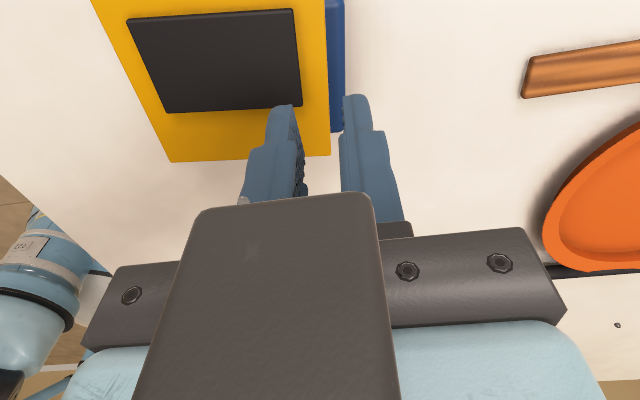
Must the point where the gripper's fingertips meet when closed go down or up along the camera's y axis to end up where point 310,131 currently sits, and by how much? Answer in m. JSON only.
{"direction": "up", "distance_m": 0.025}

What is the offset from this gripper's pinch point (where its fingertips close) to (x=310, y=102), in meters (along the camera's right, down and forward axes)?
(-0.009, -0.044, 0.113)

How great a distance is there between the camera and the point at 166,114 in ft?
0.907

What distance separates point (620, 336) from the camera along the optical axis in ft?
2.429

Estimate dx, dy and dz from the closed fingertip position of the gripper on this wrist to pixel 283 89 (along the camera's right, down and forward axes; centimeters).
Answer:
(-2.8, -4.9, 9.9)

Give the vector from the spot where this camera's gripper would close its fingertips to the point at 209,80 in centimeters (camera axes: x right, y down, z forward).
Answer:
(-8.2, -5.4, 9.4)

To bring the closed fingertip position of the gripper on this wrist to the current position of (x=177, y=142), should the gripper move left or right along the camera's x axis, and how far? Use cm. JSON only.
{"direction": "left", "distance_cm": 12.6}

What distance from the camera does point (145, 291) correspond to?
0.076m

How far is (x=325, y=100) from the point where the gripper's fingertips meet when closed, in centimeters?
12.1

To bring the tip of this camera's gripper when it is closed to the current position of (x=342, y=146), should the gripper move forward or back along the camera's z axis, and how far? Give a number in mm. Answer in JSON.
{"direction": "back", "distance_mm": 35}

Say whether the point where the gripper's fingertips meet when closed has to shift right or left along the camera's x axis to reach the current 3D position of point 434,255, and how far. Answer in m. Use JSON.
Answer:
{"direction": "right", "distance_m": 0.023}

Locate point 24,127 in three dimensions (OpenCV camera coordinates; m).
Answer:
(-0.320, -0.078, 0.367)

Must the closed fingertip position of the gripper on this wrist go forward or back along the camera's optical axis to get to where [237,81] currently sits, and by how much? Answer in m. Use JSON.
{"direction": "forward", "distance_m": 0.094}

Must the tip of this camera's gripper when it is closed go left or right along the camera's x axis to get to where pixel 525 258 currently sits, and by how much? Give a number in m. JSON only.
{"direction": "right", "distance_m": 0.039}

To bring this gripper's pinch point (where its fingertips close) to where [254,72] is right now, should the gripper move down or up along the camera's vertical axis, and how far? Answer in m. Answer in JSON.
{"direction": "up", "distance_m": 0.058}

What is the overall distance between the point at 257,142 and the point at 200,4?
0.365ft

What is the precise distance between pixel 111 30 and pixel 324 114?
15.9 centimetres

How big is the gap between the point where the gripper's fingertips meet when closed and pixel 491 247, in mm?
102

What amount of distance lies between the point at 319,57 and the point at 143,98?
142 millimetres

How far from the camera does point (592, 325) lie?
2.305ft
